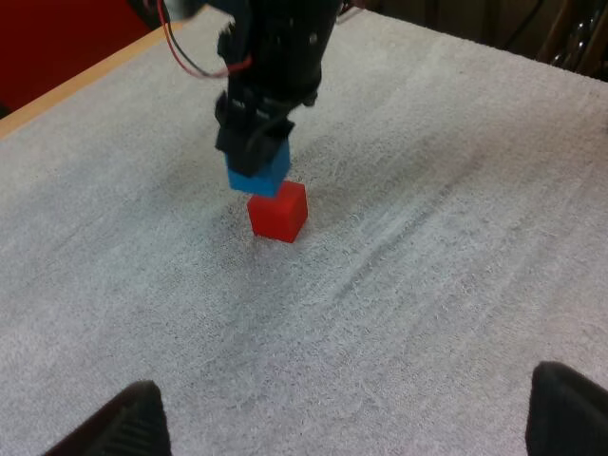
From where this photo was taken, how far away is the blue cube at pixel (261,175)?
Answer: 44.4 centimeters
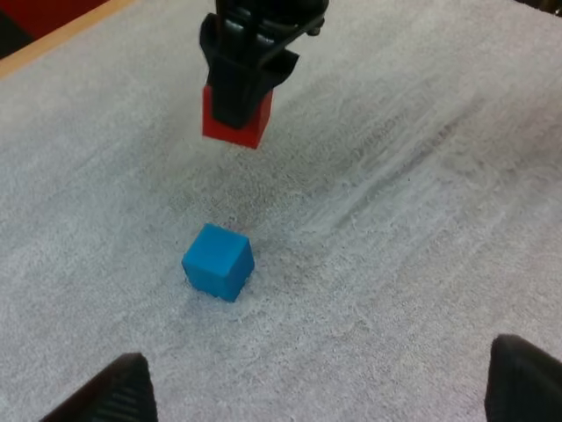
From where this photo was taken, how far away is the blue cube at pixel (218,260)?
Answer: 40.8 centimeters
